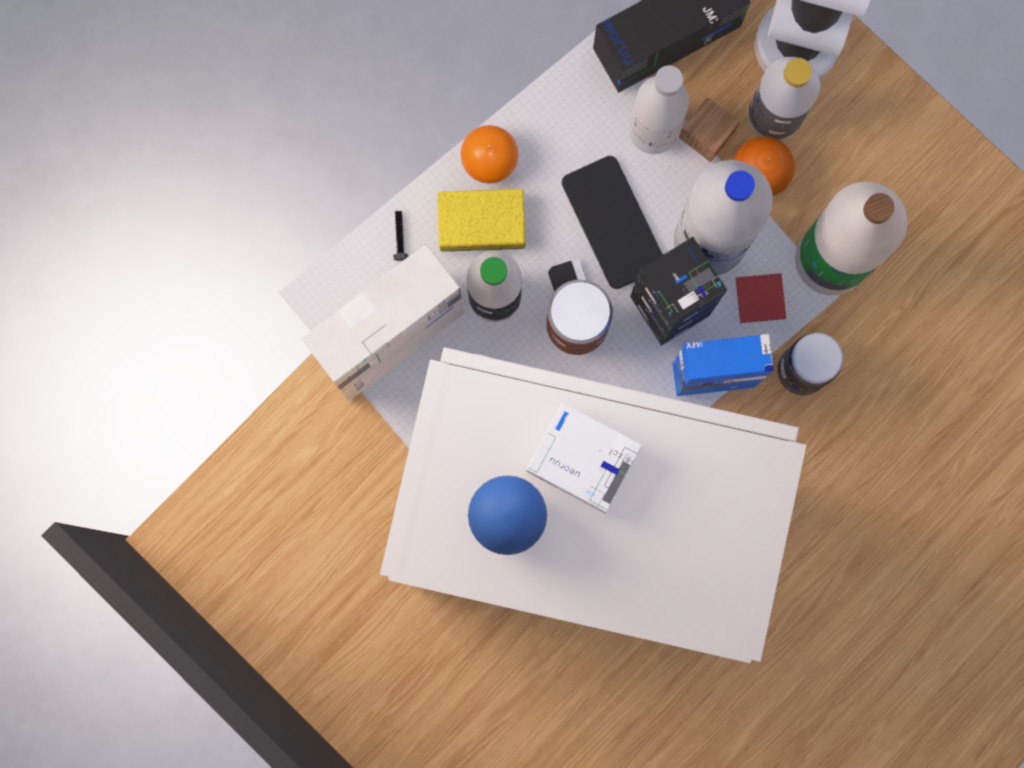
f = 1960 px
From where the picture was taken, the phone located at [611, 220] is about 2.3 m away.
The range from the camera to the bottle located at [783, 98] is 2.2 m.
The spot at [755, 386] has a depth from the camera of 2.3 m.
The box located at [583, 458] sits 1.8 m from the camera.
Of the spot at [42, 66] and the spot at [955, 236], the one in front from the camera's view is the spot at [955, 236].
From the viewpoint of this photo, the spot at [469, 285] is 2.2 m away.
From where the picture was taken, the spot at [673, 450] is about 1.8 m away.
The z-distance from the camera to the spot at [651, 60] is 2.3 m.
